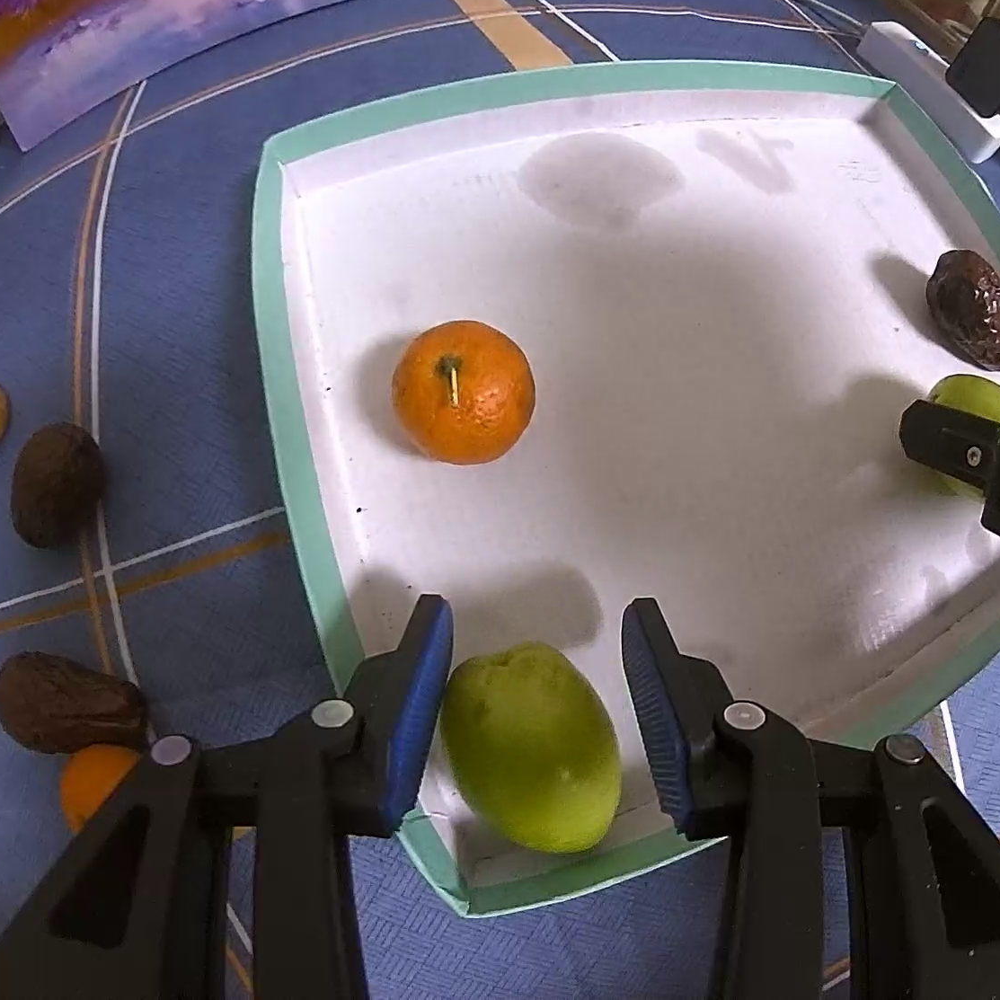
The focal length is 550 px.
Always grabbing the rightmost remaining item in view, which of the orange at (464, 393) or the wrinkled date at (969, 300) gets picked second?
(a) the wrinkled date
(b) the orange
(b) the orange
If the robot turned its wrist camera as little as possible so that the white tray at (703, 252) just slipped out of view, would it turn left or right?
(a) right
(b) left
(b) left
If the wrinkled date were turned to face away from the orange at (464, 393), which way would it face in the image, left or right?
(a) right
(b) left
(a) right
